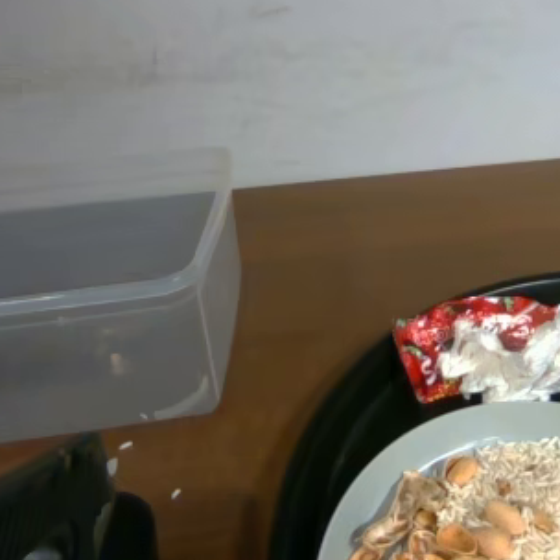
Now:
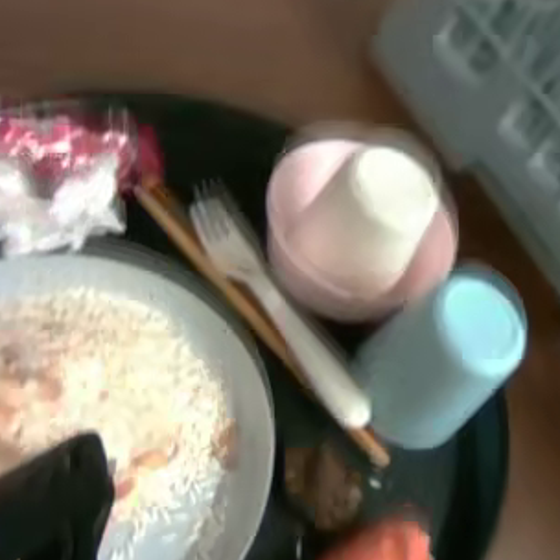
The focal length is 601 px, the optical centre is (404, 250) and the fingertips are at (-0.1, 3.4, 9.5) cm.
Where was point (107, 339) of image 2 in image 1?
out of view
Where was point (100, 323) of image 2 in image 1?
out of view
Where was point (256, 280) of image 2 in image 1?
out of view
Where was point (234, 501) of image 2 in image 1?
out of view
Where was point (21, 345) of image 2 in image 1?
[510, 481]
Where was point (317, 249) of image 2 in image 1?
out of view
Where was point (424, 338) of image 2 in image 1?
out of view
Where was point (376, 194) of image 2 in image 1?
out of view
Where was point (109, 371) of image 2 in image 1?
out of view
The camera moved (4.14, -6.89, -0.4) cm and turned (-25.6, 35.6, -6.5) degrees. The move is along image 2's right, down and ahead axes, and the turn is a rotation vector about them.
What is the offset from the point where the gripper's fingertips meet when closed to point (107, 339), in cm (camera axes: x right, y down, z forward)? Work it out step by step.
In image 1: out of view, so can't triangulate
Estimated depth ~ 29.4 cm
Right of the camera ~ -14.7 cm
Down from the camera ~ 4.4 cm
From the fingertips = (right, down, depth) - fingertips = (-14.7, 4.4, 29.4) - (-0.1, 3.4, 9.5) = (-14.6, 1.0, 19.9) cm
Between the fingers? no
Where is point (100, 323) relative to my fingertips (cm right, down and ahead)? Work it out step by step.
In image 1: out of view, so can't triangulate
Estimated depth ~ 29.6 cm
Right of the camera = (x - centre x) * depth / focal length = (100 - 404) * 29.6 / 601 = -15.0 cm
Down from the camera = (y - centre y) * depth / focal length = (323 - 250) * 29.6 / 601 = 3.6 cm
From the fingertips = (right, down, depth) - fingertips = (-15.0, 3.6, 29.6) - (-0.1, 3.4, 9.5) = (-14.9, 0.2, 20.1) cm
Between the fingers? no
